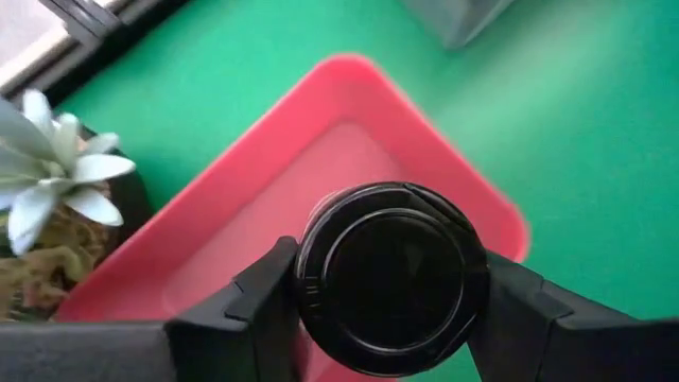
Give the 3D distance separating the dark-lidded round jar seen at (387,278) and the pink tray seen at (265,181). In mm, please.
Close to 148 millimeters.
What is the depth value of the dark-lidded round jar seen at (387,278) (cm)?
The dark-lidded round jar seen at (387,278) sits about 7.5 centimeters away.
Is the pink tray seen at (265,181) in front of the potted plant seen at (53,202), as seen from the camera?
Nope
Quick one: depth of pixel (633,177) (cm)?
That's 21.9 centimeters.
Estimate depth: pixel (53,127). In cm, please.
It's roughly 13.3 centimeters from the lens.
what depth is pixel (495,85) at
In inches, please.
Around 8.9 inches.
